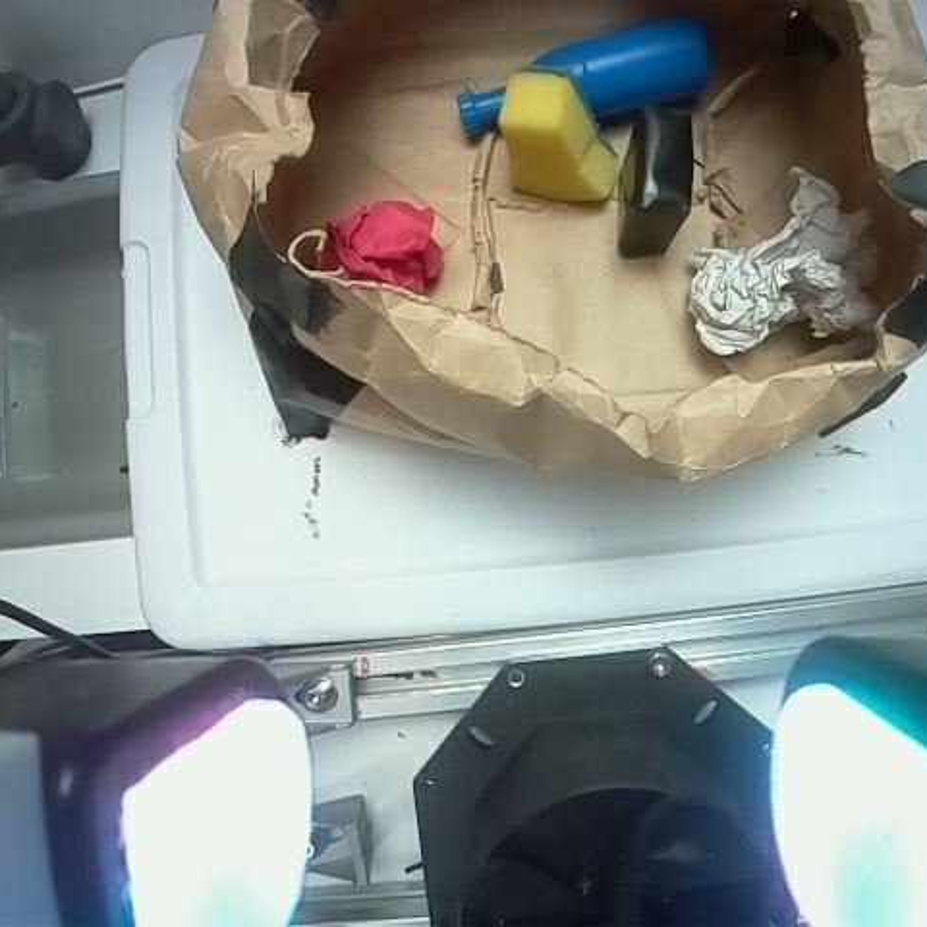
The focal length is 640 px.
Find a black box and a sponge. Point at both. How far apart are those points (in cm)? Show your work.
Black box: pixel (657, 180), depth ≈ 24.0 cm
Sponge: pixel (555, 140), depth ≈ 24.3 cm
Gap across the image ≈ 4.3 cm
Depth gap = 24.3 − 24.0 = 0.3 cm
Distance = √(gap across the image² + depth gap²) = √(4.3² + 0.3²) = 4.3 cm
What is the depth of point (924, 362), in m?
0.28
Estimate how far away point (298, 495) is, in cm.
27.5
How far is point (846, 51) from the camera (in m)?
0.24
